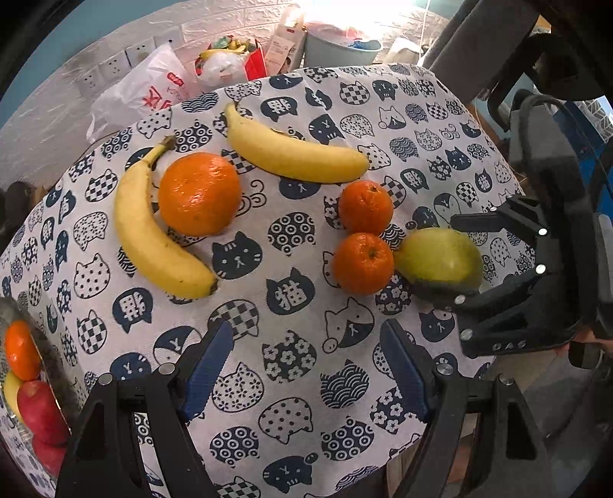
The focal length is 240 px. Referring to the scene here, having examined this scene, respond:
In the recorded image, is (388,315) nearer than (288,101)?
Yes

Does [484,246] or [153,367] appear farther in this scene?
[484,246]

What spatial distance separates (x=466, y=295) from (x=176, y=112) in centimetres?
29.9

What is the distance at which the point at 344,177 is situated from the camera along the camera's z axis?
0.670 ft

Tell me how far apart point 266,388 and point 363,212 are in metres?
0.153

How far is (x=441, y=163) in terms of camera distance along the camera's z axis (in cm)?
24.9

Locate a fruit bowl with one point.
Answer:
[57,367]

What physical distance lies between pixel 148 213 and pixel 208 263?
0.064 metres

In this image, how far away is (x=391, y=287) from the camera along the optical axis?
0.196 m

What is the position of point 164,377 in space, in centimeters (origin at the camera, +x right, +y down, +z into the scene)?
(-5.1, 4.3, 6.7)

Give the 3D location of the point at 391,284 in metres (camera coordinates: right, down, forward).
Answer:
(0.076, 0.023, 0.197)

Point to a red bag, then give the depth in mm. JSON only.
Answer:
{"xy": [233, 63], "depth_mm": 373}

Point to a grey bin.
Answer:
[341, 48]

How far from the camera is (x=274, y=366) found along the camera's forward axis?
0.164 m

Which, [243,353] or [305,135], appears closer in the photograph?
[243,353]

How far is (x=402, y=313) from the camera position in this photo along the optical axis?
188mm

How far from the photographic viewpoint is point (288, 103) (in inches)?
8.41

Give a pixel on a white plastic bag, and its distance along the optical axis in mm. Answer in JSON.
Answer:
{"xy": [149, 92], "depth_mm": 370}

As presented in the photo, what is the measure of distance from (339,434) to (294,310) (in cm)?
10.9

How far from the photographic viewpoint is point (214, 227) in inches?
6.10

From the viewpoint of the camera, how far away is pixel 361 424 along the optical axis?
0.485ft
